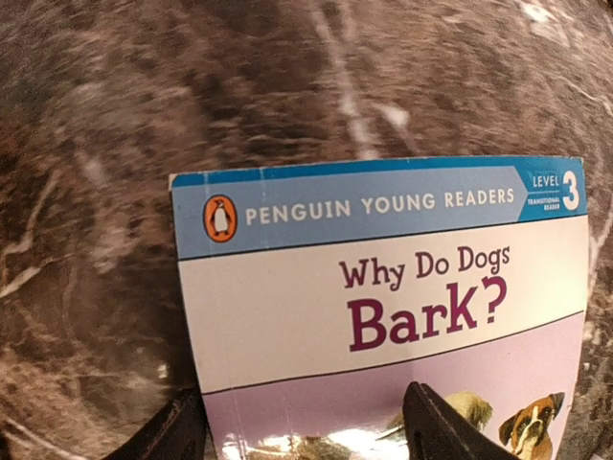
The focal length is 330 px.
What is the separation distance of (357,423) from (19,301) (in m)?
0.124

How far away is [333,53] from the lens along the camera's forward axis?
9.8 centimetres

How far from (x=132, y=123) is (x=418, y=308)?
0.343 ft

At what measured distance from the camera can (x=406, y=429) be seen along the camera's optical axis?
0.277ft

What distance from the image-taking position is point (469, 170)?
0.094 meters

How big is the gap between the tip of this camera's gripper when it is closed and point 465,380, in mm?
55

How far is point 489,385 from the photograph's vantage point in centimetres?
9.5

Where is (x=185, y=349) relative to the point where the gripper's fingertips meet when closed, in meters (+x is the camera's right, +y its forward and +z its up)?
(-0.038, 0.002, 0.017)

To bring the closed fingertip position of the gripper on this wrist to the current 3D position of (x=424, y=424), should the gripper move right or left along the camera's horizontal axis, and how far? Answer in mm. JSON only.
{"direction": "right", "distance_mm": 31}

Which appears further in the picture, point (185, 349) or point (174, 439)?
point (185, 349)

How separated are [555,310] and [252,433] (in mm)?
117

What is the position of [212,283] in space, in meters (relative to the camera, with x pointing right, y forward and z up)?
(-0.024, 0.088, -0.014)

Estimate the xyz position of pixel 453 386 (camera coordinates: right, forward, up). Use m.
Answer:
(0.052, 0.093, -0.052)

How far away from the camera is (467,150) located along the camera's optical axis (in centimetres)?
10.4

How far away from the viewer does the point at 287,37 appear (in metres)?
0.096

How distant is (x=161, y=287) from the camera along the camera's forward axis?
93 millimetres

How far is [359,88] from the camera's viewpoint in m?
0.099

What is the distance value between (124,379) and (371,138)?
0.114 m

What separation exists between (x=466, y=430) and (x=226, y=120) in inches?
4.23

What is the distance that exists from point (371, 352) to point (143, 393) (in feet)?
0.249

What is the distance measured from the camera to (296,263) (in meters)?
0.090

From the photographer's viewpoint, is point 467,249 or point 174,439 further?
point 467,249

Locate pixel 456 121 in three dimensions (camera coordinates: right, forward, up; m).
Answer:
(0.056, 0.103, 0.039)
